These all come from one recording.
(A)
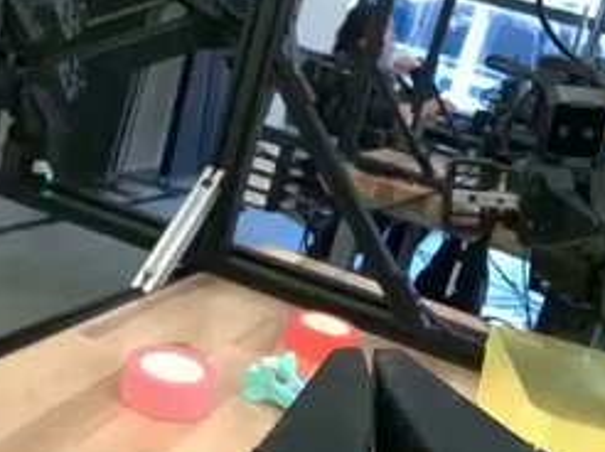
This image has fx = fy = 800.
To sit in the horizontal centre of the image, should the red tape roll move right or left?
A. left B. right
B
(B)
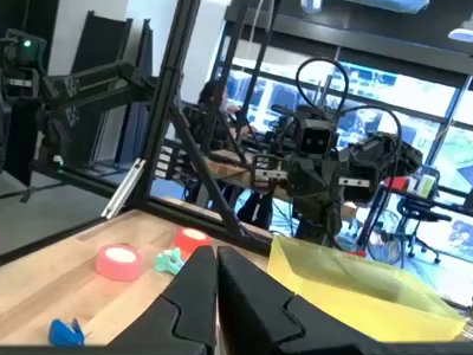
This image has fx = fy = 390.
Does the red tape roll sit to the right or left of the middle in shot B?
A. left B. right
A
